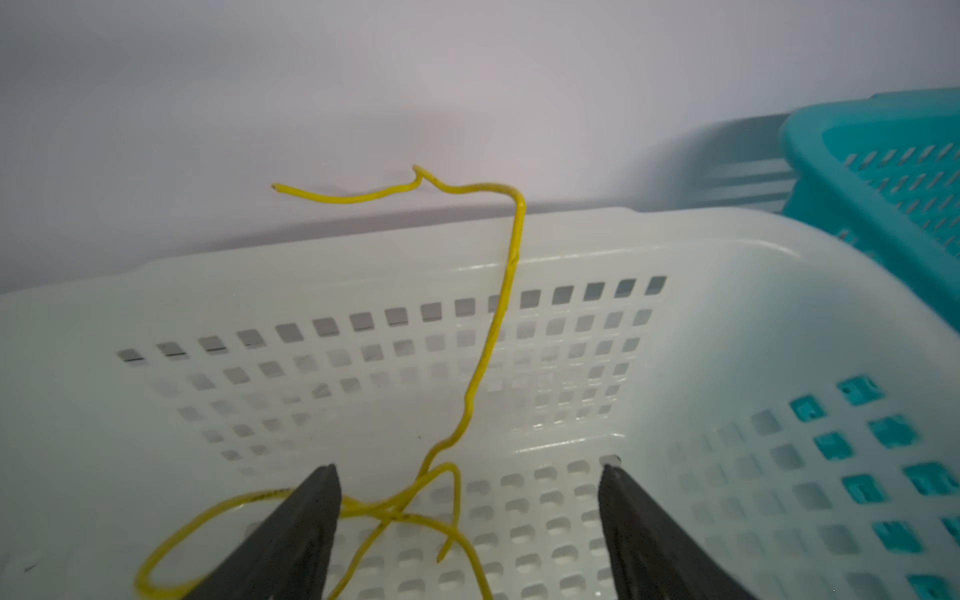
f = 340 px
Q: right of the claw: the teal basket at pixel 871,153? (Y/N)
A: Y
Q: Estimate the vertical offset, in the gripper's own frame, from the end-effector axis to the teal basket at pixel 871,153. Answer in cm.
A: Up 7.3 cm
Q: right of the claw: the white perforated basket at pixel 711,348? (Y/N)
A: Y
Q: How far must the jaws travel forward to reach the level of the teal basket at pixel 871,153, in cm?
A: About 9.6 cm
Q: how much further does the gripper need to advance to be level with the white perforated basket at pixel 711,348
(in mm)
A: About 48 mm
